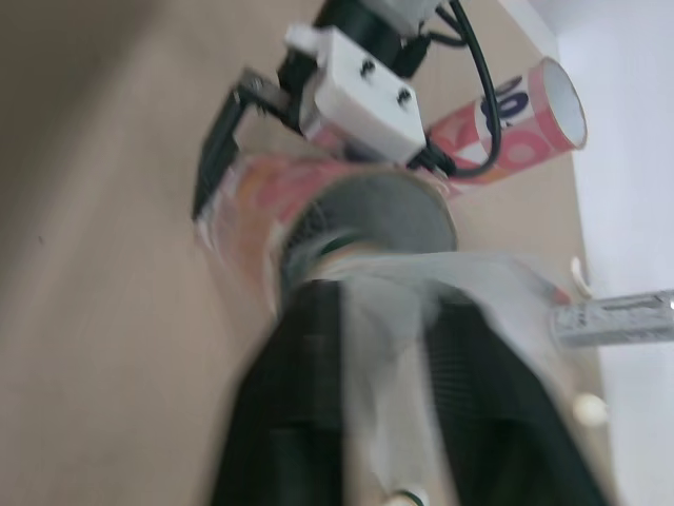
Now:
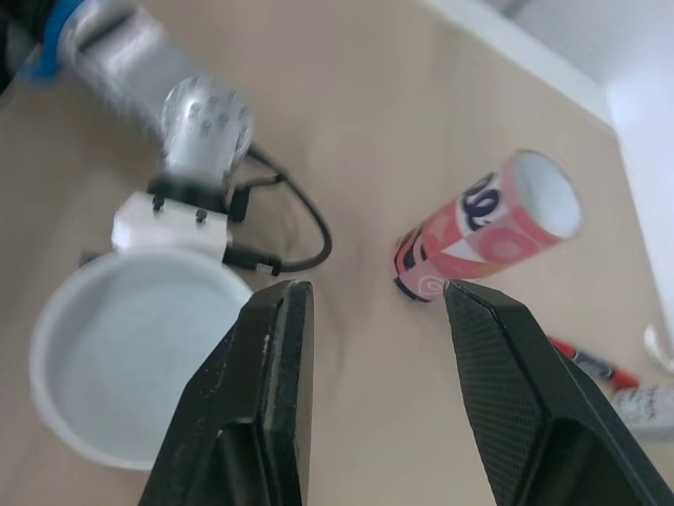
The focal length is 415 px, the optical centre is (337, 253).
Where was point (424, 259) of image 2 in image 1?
hidden
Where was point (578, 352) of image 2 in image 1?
[531, 271]
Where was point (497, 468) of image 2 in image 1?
on the gripper
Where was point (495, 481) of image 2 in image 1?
on the gripper
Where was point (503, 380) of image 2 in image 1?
on the gripper
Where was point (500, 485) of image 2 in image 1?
on the gripper
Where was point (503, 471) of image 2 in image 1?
on the gripper
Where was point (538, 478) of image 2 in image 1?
on the gripper
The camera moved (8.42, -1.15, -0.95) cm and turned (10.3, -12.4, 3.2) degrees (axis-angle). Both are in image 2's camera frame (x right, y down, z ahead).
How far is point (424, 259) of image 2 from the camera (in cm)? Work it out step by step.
Match in image 1: hidden, so can't triangulate
Depth by eye ~ 33.0 cm
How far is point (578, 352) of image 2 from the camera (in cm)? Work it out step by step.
Match in image 1: (531, 271)
Lens distortion: small
With the camera's turn undone = (531, 271) rotated by (-10.3, 12.4, -3.2) degrees = (665, 340)
Shift in x = 665 - 578 = 87 px
Pixels from centre = 665 - 337 = 328 px
Depth = (focal length * move right - pixels from centre * move ahead) / shift = (415 * 8.42 - 328 * (-0.95)) / 87 = (3494.3 - (-311.6)) / 87 = 3805.9 / 87 = 43.7 cm
